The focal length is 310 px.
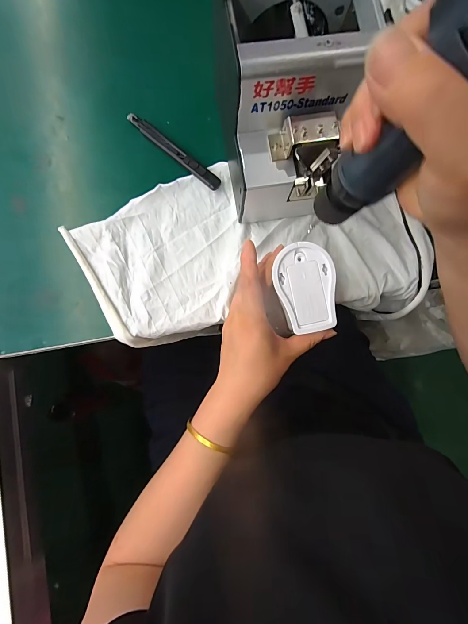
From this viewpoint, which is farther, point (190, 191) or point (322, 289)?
point (190, 191)

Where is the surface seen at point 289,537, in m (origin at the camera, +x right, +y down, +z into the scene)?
(0.036, 0.143, 0.196)

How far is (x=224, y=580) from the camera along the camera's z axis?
191 millimetres

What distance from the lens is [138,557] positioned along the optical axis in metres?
0.289

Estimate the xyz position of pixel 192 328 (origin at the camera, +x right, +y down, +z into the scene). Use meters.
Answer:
(-0.047, 0.018, 0.348)

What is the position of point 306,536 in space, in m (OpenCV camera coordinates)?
(0.046, 0.142, 0.195)

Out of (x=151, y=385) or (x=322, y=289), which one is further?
(x=151, y=385)

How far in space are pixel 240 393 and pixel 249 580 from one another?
13.6 centimetres

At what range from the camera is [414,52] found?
11.2 centimetres

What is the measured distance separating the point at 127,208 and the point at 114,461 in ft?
2.760

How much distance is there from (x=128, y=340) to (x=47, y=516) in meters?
0.745

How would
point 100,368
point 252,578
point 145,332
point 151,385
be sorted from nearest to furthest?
point 252,578, point 145,332, point 100,368, point 151,385

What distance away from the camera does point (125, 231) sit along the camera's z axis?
1.159 feet

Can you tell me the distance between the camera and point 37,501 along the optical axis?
76.2cm

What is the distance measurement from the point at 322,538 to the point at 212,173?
0.354 meters

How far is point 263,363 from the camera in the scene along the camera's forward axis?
29.1 centimetres

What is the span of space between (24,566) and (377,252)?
51.9cm

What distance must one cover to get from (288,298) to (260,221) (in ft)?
0.365

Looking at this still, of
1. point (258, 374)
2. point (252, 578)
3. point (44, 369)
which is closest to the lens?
point (252, 578)

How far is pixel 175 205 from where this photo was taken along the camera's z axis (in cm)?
36.3

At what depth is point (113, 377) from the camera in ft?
3.067

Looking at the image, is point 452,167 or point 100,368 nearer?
point 452,167

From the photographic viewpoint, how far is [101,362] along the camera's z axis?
0.911 metres
